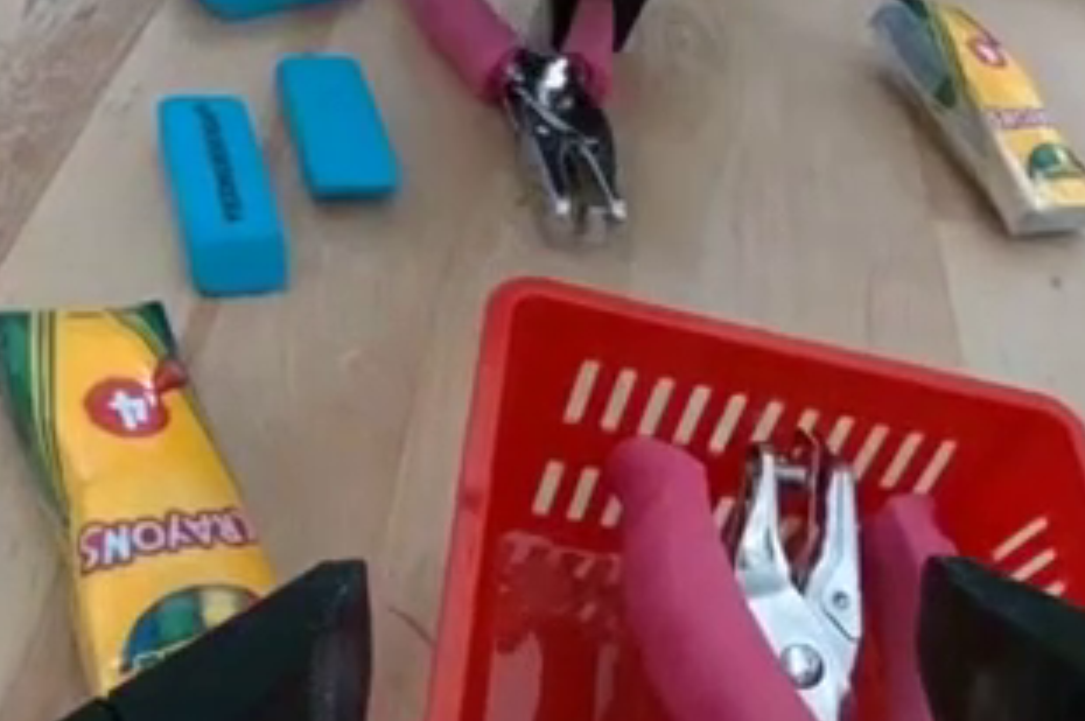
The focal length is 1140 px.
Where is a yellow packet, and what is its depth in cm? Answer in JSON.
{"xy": [82, 365], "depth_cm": 20.8}
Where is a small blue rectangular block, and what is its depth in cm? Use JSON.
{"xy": [204, 134], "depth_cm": 27.0}
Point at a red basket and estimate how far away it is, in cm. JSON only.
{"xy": [603, 369], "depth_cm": 20.4}
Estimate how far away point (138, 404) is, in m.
0.206
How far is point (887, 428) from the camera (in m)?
0.211
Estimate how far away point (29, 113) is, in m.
0.276
